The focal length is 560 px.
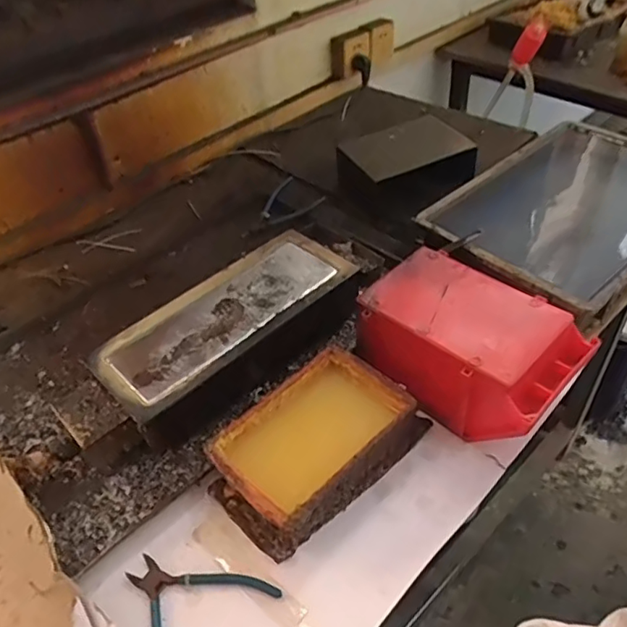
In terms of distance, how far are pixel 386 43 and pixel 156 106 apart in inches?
26.60

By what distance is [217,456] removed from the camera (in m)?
0.585

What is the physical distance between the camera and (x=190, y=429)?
732mm

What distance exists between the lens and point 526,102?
166.9 cm

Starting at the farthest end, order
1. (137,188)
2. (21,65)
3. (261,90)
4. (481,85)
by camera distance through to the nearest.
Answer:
(481,85), (261,90), (137,188), (21,65)

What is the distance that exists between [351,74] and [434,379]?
105.2cm

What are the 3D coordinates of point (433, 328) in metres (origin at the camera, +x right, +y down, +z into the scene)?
(0.132, 0.016, 0.622)

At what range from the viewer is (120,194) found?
3.598 feet

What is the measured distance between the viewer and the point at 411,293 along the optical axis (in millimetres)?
666

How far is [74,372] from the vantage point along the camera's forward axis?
77.0 centimetres

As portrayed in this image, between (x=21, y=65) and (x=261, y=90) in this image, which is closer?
(x=21, y=65)

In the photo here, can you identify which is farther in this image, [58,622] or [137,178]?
[137,178]

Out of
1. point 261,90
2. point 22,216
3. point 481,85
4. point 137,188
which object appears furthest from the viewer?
point 481,85

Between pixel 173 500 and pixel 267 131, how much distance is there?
914mm

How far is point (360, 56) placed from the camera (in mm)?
1416

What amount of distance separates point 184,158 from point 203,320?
0.602 metres

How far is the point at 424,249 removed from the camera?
720mm

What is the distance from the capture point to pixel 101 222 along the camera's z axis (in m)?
1.075

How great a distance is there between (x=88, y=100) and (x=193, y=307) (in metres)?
0.529

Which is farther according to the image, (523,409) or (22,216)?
(22,216)

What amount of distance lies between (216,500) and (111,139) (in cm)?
74.5

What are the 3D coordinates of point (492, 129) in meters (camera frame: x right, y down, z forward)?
(0.403, -0.413, 1.269)

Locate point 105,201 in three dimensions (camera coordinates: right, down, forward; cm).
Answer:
(-40.1, -21.5, 108.7)
